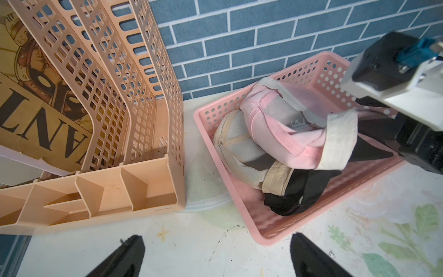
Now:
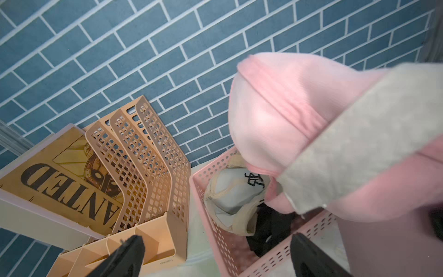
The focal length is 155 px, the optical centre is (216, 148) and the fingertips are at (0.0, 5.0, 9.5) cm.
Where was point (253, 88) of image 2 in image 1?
out of view
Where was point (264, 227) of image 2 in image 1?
[296, 185]
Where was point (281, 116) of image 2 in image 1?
out of view
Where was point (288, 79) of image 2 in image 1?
out of view
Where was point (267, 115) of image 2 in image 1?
out of view
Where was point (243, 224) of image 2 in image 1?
[280, 183]
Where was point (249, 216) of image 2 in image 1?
[287, 175]
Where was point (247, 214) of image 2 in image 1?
[285, 173]
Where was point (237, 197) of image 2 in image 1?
[256, 147]
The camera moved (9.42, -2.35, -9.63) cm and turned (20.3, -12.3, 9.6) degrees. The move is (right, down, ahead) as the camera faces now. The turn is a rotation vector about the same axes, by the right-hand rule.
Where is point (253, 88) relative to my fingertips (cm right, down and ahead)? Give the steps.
In image 1: out of view, so can't triangulate
Depth ≈ 10.9 cm
Right of the camera ≈ 2.6 cm
Down from the camera ≈ -3.9 cm
From the fingertips = (right, down, depth) − fingertips = (2.6, -3.9, 10.9) − (0.0, 5.0, 9.5) = (2.6, -8.9, 1.4) cm
Would the fingertips close on that exact spot? no
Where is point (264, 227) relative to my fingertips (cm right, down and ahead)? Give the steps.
In image 1: (296, 185)
Lens distortion: small
With the camera's turn undone = (296, 185) rotated by (-20.3, 12.3, -9.6) degrees = (377, 241)
Parallax in x = 377 − 264 = 113 px
Pixels from centre = 377 − 216 = 161 px
Depth = (focal length × move right − pixels from centre × move ahead) / parallax = (155 × 9.42 − 161 × (-9.63)) / 113 = (1460.1 − (-1550.43)) / 113 = 3010.53 / 113 = 26.6 cm
Right of the camera ≈ 8.3 cm
Down from the camera ≈ 12.6 cm
From the fingertips = (right, down, depth) − fingertips = (8.3, 12.6, 26.6) − (0.0, 5.0, 9.5) = (8.3, 7.6, 17.1) cm
Would the fingertips close on that exact spot? no
